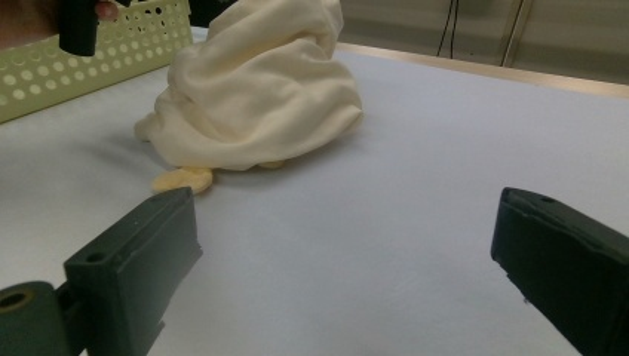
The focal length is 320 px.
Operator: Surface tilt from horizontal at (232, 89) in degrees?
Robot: 61
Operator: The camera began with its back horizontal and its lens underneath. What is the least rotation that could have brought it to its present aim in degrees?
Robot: 51
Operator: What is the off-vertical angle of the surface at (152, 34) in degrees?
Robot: 1
